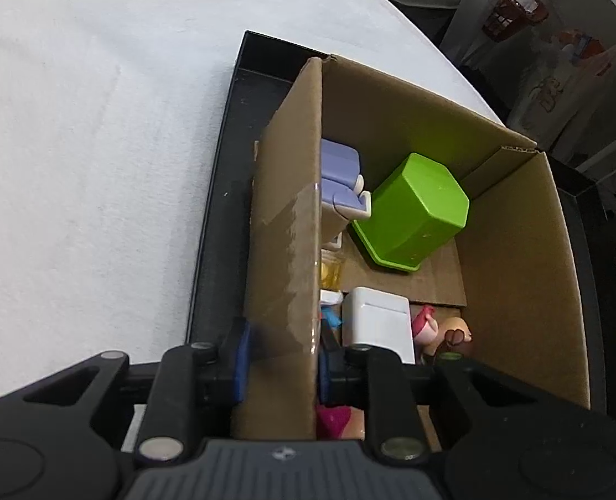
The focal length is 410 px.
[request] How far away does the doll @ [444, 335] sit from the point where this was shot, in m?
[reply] I'd estimate 0.221 meters.
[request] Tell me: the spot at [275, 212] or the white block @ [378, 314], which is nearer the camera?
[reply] It's the spot at [275, 212].
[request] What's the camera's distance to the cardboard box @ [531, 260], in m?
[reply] Around 0.213 meters.
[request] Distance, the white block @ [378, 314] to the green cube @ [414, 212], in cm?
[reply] Close to 5.6 centimeters.
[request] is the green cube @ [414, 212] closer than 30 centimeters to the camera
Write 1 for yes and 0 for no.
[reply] 1
